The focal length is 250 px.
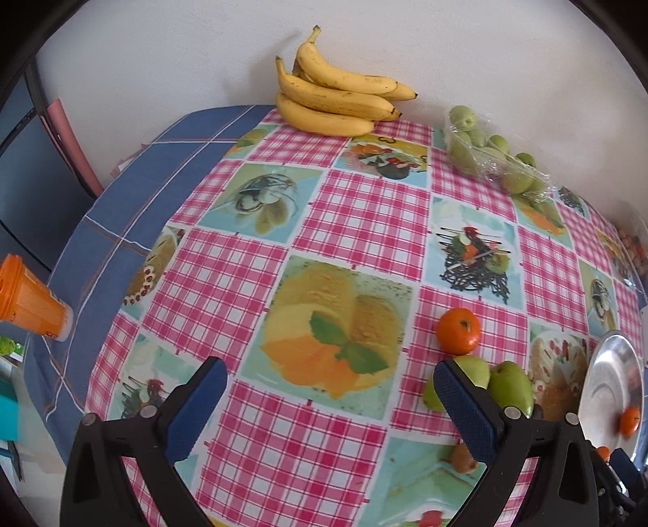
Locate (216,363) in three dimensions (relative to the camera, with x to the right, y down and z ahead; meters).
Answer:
(-0.048, 0.033, 0.095)

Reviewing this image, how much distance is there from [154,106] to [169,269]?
61.2 cm

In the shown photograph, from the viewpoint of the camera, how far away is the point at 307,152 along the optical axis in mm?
304

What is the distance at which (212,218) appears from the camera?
254 mm

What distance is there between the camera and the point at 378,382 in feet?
0.576

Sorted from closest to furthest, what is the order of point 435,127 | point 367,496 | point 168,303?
point 367,496
point 168,303
point 435,127

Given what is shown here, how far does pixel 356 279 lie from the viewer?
21.5 centimetres

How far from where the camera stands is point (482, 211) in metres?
0.250

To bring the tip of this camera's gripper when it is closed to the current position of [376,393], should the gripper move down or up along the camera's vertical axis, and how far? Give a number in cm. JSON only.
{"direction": "down", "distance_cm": 4.6}

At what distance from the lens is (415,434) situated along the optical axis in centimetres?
15.5

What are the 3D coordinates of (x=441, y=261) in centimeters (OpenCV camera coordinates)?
(10.9, -2.3, 22.2)

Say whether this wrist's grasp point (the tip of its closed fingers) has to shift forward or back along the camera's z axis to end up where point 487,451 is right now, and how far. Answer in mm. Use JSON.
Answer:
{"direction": "back", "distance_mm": 75}

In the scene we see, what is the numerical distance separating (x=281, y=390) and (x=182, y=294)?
0.439 feet

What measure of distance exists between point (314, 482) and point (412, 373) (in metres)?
0.113

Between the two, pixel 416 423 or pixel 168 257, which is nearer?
pixel 416 423

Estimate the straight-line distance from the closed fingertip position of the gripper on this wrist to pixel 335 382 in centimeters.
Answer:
6.0

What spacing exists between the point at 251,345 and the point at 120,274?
20.6cm

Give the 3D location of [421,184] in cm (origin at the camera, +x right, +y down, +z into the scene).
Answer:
(11.2, -12.2, 26.8)

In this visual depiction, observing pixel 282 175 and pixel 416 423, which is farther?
pixel 282 175

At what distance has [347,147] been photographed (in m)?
0.310

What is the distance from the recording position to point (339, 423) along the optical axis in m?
0.162

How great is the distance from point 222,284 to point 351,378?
141 millimetres

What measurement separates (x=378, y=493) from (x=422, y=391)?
0.288 ft

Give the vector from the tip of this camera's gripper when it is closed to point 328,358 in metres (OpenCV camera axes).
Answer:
(0.000, 0.021, 0.055)

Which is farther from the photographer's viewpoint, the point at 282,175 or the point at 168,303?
the point at 282,175

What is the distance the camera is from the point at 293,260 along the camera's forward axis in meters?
0.224

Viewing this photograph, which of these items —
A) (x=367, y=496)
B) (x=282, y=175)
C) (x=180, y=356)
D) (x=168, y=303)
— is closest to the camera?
(x=367, y=496)
